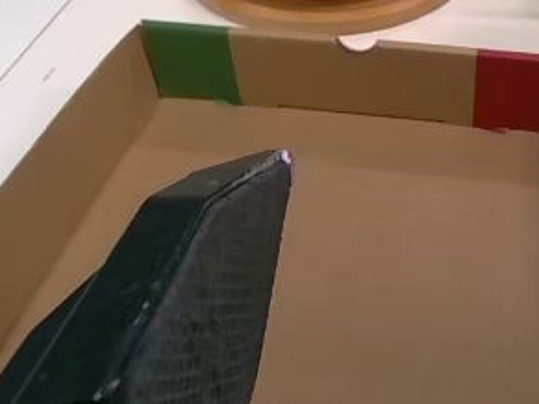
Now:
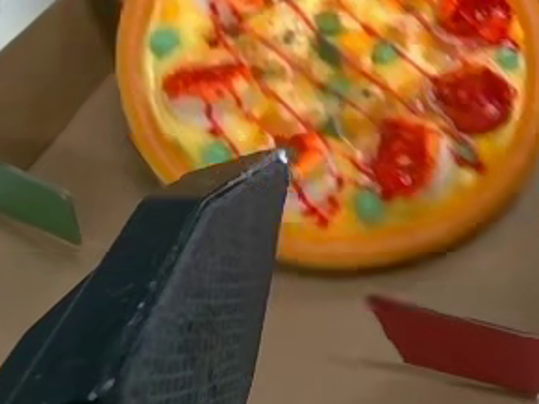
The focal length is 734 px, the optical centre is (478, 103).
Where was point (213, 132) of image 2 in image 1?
hidden
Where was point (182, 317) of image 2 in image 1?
on the gripper
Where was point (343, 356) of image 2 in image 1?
out of view
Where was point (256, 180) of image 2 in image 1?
on the gripper
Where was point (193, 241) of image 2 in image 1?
on the gripper
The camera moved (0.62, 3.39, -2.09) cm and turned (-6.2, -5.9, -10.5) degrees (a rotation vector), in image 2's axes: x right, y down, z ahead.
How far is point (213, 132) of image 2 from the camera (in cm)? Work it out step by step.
Match in image 1: hidden, so can't triangulate
Depth by eye ≈ 26.7 cm
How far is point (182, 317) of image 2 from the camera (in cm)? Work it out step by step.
Match in image 1: it moves with the camera, so can't triangulate
Depth by eye ≈ 6.7 cm
